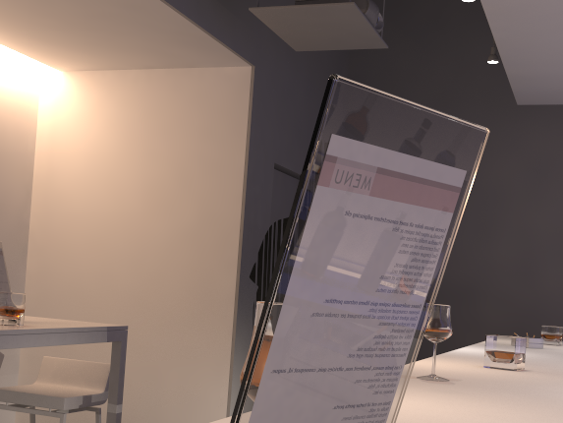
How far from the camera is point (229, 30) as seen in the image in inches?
191

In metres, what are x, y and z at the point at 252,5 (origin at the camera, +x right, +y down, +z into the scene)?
(-0.17, -1.19, 5.14)

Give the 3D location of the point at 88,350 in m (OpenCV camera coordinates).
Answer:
(-1.21, 0.87, 5.39)

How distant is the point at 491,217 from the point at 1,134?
3.58m

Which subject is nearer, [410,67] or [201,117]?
[201,117]

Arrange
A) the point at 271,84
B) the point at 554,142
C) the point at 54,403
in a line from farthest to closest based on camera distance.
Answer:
the point at 554,142 > the point at 271,84 > the point at 54,403

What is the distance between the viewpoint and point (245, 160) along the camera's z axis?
5175 mm

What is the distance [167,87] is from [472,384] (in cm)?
360

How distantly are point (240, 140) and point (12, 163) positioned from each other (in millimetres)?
1472

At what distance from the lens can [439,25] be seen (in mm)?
6929

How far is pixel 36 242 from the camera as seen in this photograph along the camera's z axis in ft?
18.4

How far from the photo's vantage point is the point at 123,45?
4.94 m

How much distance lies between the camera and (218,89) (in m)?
5.28

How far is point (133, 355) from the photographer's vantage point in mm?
5287

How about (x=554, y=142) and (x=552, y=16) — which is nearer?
(x=552, y=16)

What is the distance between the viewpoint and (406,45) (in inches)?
276

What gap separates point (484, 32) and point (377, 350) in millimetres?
6539

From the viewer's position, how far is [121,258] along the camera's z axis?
5381mm

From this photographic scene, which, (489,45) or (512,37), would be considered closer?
(512,37)

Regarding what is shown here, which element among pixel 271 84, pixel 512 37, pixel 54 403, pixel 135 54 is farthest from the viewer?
pixel 271 84

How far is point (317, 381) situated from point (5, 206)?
5.13 m

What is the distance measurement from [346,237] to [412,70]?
6.59m

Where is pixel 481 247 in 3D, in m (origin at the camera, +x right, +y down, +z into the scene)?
(1.51, 0.27, 6.64)
